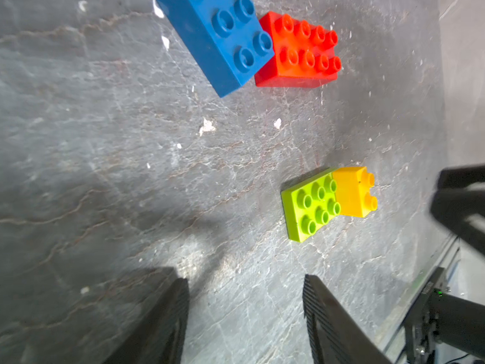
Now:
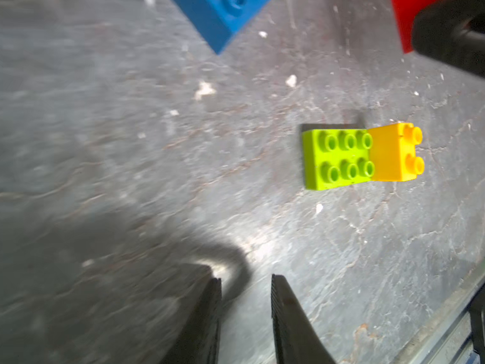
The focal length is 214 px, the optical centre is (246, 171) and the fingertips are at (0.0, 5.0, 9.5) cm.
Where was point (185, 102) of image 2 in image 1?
[189, 137]
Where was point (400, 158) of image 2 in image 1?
[360, 198]
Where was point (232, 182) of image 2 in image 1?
[224, 211]
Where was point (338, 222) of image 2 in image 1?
[308, 248]
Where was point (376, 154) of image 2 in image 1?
[340, 191]
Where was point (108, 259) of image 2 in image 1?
[105, 285]
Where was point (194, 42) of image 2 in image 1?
[201, 85]
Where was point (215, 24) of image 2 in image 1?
[226, 75]
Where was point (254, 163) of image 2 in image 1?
[243, 194]
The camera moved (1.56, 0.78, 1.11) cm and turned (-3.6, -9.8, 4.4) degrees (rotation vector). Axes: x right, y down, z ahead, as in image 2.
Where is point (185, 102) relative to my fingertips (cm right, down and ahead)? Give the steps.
Same point in image 1: (189, 137)
Lens distortion: small
Without the rotation = (189, 137) rotated by (3.6, 9.8, -4.4) degrees = (224, 127)
Disparity in x = 224 - 185 = 39 px
Pixels from centre = 224 - 246 = -22 px
Depth = (focal length · move right - pixels from centre · move ahead) / disparity = (214 · 1.56 - (-22) · 1.11) / 39 = (333.84 - (-24.42)) / 39 = 358.26 / 39 = 9.2 cm
Right of the camera ≈ -2.6 cm
Down from the camera ≈ -2.8 cm
Offset = (right, down, depth) - fingertips = (-2.6, -2.8, 9.2) - (0.0, 5.0, 9.5) = (-2.6, -7.8, -0.3) cm
Would closing now pinch that exact spot? no
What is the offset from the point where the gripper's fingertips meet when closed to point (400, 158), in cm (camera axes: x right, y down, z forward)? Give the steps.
Same point in image 1: (360, 198)
Lens distortion: small, but non-square pixels can throw off triangulation
Depth ≈ 12.2 cm
Right of the camera = (x - centre x) · depth / focal length = (400 - 246) · 12.2 / 214 = 8.8 cm
Down from the camera = (y - centre y) · depth / focal length = (158 - 171) · 12.2 / 214 = -0.7 cm
Offset = (right, down, depth) - fingertips = (8.8, -0.7, 12.2) - (0.0, 5.0, 9.5) = (8.8, -5.7, 2.7) cm
Would closing now pinch that exact spot? no
